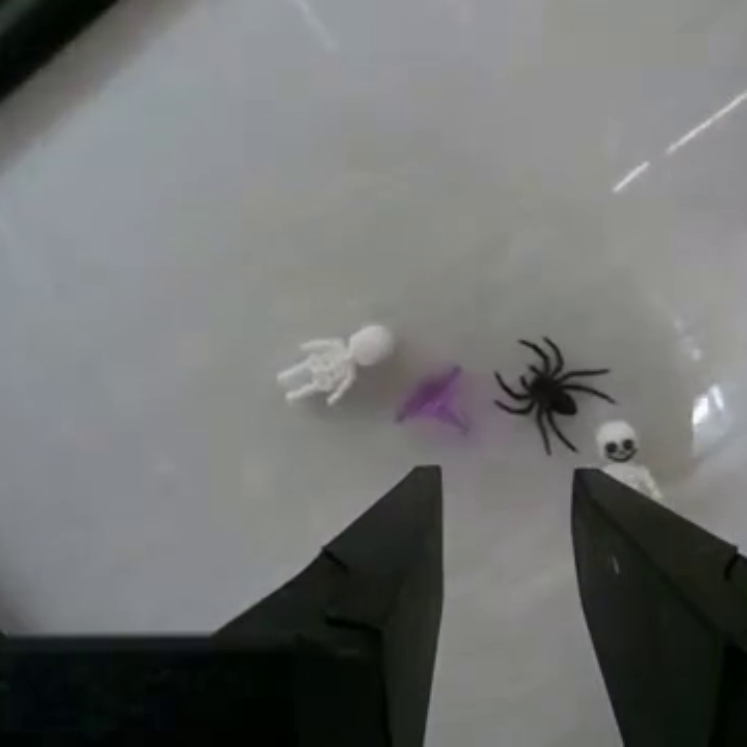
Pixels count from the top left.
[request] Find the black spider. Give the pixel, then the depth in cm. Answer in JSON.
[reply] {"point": [550, 391], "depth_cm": 20}
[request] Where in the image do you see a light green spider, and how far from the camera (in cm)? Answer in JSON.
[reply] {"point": null, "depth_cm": null}
